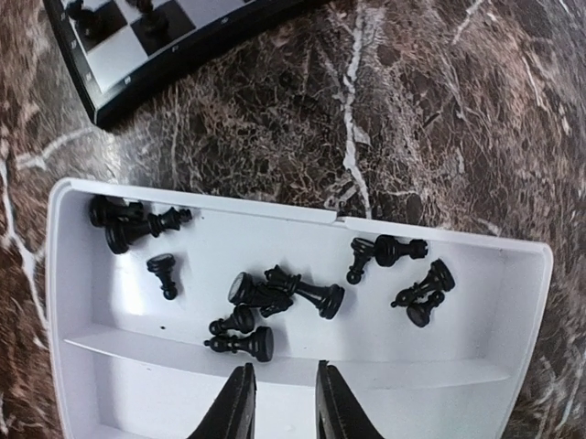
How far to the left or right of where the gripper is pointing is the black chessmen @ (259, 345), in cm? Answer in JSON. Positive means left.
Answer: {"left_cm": 1.4}
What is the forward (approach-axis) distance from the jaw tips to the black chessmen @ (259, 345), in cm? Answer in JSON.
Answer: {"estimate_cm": 4.9}
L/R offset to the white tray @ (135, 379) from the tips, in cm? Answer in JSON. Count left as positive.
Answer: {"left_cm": 9.3}
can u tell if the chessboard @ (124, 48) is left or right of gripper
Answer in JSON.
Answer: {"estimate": "left"}
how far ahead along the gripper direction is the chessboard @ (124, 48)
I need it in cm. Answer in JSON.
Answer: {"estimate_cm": 11.3}
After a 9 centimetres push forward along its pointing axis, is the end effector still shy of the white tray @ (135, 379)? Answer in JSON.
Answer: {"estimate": false}
